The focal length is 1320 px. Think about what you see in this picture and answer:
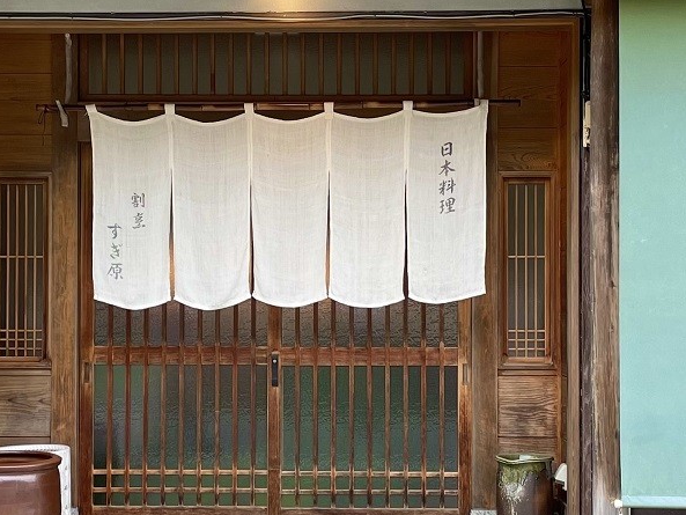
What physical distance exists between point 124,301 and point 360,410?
1.78 m

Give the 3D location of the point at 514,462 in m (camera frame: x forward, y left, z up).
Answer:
(8.60, -1.10, -1.32)

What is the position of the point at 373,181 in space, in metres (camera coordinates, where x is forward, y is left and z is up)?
(8.39, -0.19, 0.49)

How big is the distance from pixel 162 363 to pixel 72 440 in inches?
31.2

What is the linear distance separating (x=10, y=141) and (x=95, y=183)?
0.84 metres

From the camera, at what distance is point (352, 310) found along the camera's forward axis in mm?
8986

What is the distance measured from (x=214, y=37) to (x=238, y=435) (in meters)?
2.70

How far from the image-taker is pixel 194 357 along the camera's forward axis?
8.94m

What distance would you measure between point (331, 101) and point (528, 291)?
1857mm

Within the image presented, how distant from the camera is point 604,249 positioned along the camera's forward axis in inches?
294

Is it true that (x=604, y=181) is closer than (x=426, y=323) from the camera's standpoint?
Yes

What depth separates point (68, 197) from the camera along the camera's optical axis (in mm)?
8910

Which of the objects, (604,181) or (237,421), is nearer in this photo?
(604,181)

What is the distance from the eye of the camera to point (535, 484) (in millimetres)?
8549

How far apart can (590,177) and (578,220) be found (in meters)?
0.63

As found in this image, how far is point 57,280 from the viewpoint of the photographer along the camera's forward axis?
891 cm

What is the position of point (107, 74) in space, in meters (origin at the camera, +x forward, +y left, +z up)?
(8.82, 1.60, 1.24)

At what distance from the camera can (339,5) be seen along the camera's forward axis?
27.0 feet

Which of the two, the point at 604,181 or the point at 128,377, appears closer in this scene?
the point at 604,181

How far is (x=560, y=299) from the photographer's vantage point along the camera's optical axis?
885 cm

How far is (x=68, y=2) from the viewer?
8219 mm
